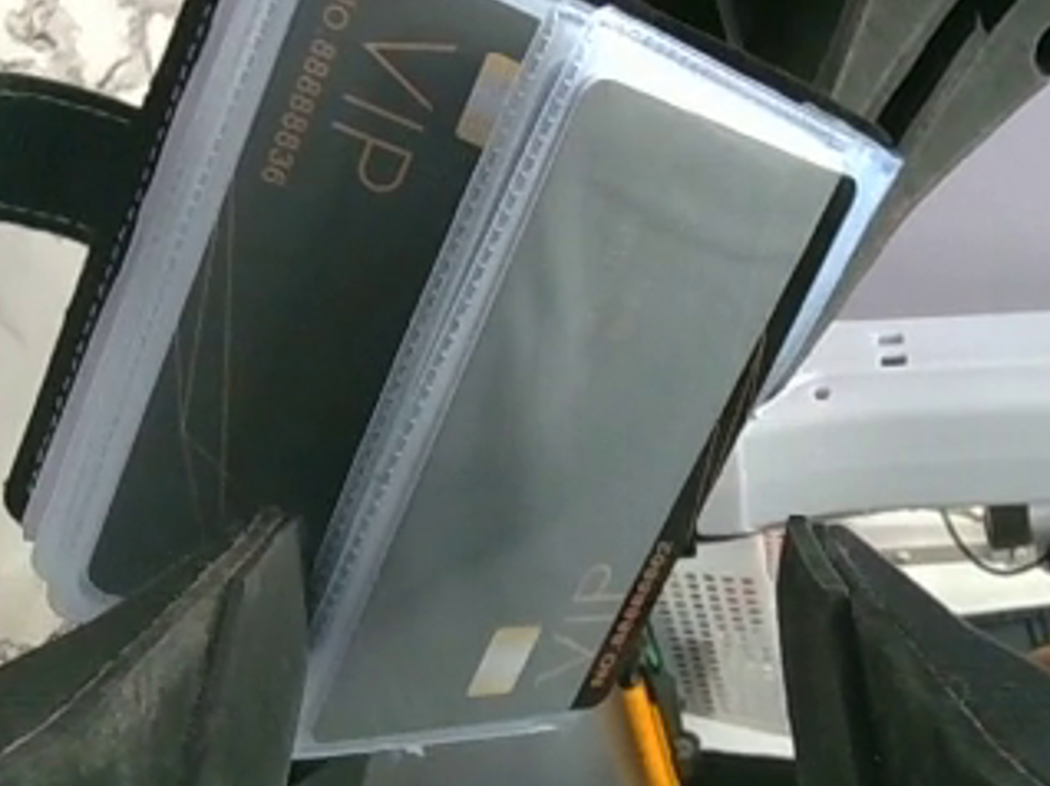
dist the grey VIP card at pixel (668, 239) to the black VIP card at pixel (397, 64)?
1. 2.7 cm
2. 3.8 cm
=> 2.
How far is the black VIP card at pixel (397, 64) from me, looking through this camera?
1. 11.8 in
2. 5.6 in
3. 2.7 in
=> 2.
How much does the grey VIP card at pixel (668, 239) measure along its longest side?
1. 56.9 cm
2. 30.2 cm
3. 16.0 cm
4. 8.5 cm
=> 4.
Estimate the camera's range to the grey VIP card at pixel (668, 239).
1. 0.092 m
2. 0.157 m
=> 2.
